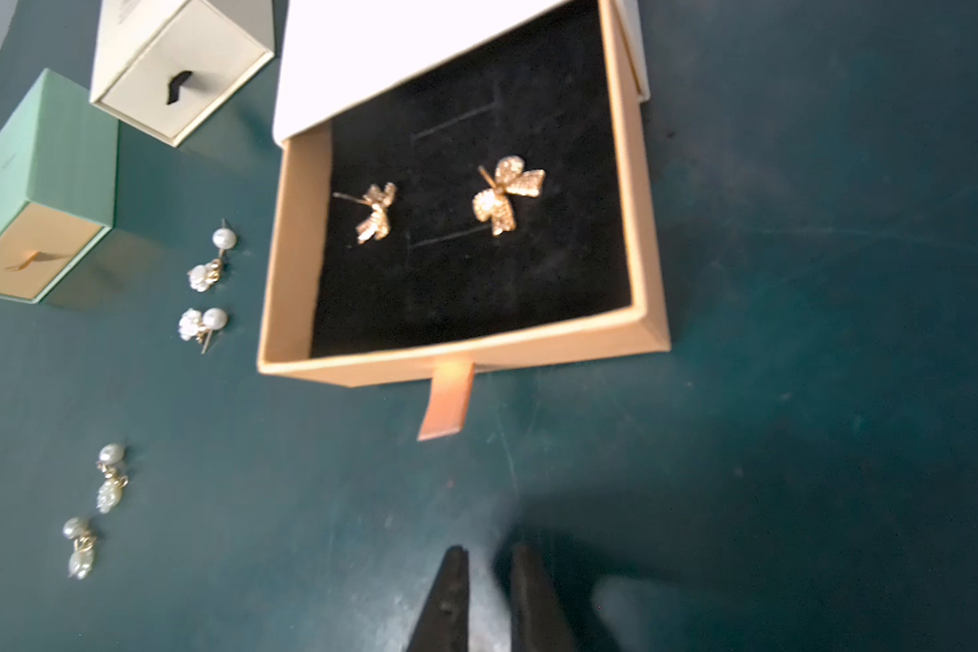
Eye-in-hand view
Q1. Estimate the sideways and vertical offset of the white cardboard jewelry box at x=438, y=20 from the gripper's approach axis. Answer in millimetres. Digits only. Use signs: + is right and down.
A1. (-9, -100)

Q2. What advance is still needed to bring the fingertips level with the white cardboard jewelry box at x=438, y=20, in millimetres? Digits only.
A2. 60

